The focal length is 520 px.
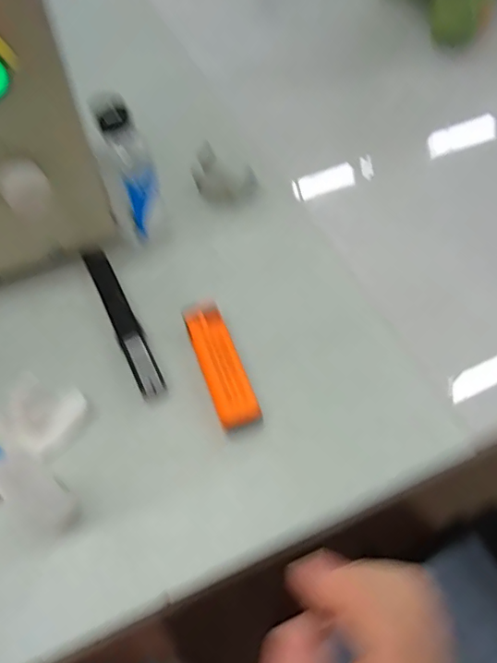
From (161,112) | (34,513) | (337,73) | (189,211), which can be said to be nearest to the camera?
(34,513)

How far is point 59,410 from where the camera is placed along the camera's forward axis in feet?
0.963

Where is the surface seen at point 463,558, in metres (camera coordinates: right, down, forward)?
(0.360, 0.380, 0.874)

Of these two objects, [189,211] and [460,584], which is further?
[460,584]

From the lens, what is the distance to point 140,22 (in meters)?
0.583

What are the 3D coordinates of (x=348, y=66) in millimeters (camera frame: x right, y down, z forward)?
(98, -259, 510)

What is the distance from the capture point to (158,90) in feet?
1.861

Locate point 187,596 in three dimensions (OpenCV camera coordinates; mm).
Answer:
(-29, 128, 251)

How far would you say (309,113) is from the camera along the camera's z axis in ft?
1.684

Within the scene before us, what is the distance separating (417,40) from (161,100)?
0.269m

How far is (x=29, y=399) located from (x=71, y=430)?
0.029 metres

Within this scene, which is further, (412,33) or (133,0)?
(133,0)

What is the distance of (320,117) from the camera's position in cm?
51.9

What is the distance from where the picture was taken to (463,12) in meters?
0.471

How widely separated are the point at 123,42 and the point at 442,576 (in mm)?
901

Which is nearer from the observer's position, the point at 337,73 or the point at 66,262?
the point at 66,262

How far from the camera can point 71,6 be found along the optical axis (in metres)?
0.549

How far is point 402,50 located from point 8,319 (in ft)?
1.459

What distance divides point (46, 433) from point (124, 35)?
18.43 inches

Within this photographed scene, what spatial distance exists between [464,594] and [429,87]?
76.1 cm

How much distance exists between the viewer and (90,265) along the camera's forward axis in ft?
1.176

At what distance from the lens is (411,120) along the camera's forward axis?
540 millimetres

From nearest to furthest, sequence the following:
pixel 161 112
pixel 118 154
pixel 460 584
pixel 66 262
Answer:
pixel 118 154 < pixel 66 262 < pixel 161 112 < pixel 460 584
